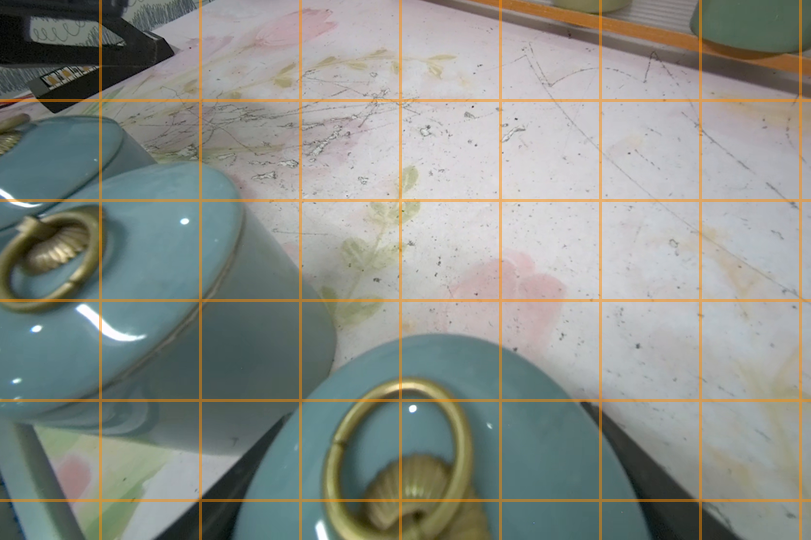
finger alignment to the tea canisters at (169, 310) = 6.8 centimetres to the left / 3.7 centimetres up
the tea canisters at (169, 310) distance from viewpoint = 8.2 centimetres
